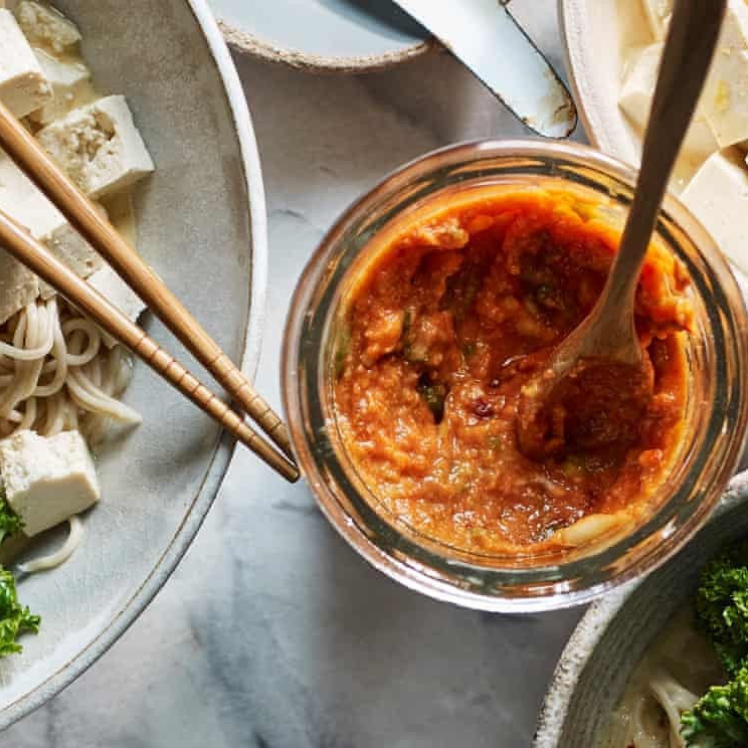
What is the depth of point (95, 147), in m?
0.50
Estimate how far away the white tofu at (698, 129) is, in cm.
52.5
